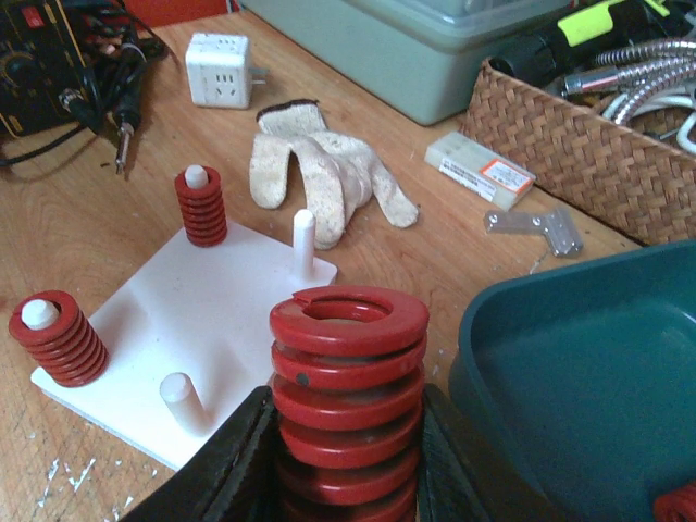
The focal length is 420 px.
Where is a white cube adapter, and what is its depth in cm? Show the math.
Location: (219, 59)
Edge pixels: (218, 34), (218, 107)
Apparent size = 107 - 34 = 73 px
True size ≈ 7.3 cm
Distance from the camera = focal length × true size / apparent size = 420 × 7.3 / 73 = 42.0 cm
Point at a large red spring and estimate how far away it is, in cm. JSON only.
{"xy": [61, 339], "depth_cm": 20.4}
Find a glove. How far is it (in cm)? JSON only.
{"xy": [342, 169], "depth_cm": 34.1}
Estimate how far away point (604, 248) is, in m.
0.371
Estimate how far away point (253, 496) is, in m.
0.070
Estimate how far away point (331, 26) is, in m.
0.477
